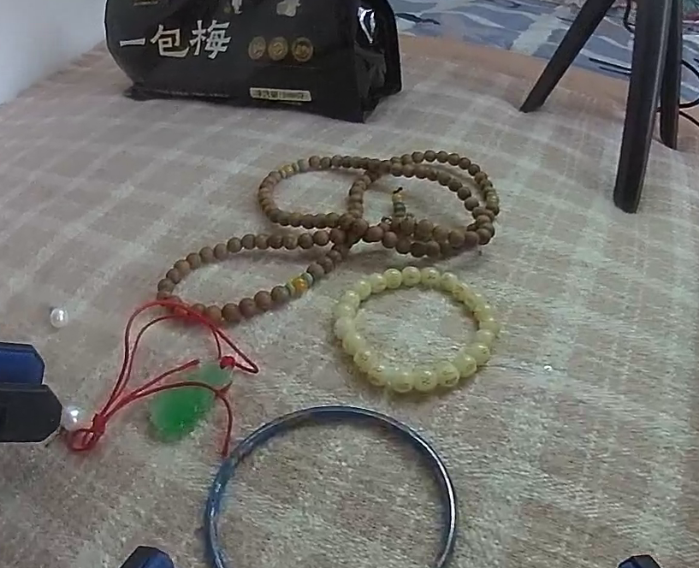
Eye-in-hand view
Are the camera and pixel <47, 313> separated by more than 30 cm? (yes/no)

no

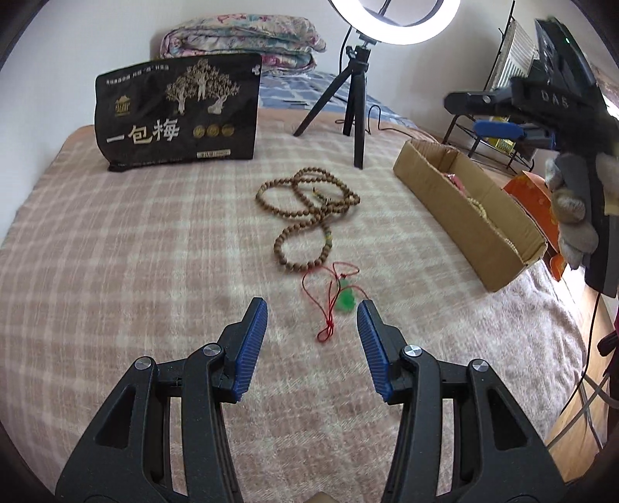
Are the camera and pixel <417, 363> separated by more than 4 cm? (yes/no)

yes

